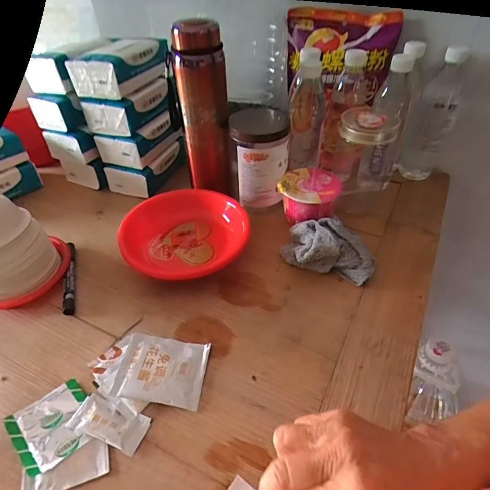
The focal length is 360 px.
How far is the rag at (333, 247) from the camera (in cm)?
52.8
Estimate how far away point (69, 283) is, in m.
0.509
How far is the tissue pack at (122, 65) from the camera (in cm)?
58.7
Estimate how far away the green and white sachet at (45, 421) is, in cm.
37.0
